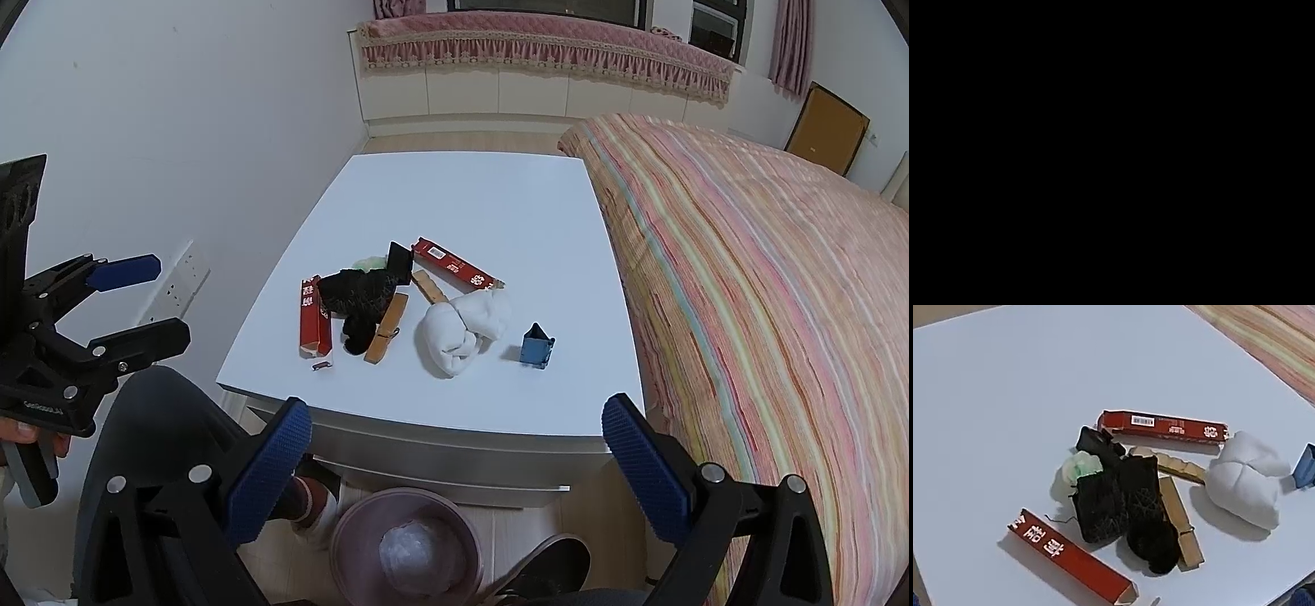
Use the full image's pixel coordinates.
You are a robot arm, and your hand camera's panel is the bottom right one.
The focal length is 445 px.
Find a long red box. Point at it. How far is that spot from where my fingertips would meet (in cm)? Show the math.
Where the fingertips would meet: at (1104, 586), depth: about 13.1 cm
Long red box: at (1070, 555), depth: about 23.8 cm
Forward = object depth - fingertip depth = 23.8 - 13.1 = 10.7 cm
Right of the fingertips: about -1.9 cm
Down from the fingertips: about 1.2 cm
Distance = sqrt(forward^2 + right^2 + down^2) = sqrt(10.7^2 + (-1.9)^2 + 1.2^2) = 10.9 cm
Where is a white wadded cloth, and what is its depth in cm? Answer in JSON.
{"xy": [1245, 486], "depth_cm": 26.3}
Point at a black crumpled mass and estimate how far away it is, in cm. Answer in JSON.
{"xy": [1116, 509], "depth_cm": 24.8}
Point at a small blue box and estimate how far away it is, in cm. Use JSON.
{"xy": [1311, 466], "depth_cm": 29.2}
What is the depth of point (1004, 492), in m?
0.283
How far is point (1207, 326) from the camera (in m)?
0.454
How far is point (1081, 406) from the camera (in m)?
0.347
